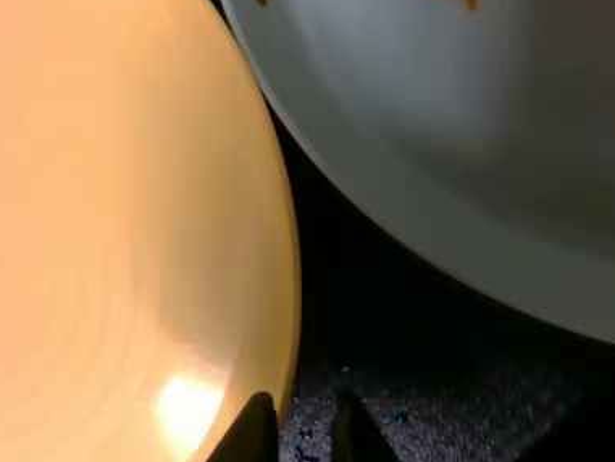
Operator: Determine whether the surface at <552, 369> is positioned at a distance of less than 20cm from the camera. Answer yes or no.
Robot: Yes
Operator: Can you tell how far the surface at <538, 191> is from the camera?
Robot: 10.2cm from the camera.
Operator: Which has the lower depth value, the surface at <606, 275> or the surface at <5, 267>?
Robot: The surface at <606, 275>, by the look of it.
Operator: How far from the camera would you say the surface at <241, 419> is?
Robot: That's 8.3cm.
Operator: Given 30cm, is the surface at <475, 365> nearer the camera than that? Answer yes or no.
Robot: Yes
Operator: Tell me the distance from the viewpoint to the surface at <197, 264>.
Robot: Approximately 11.2cm.
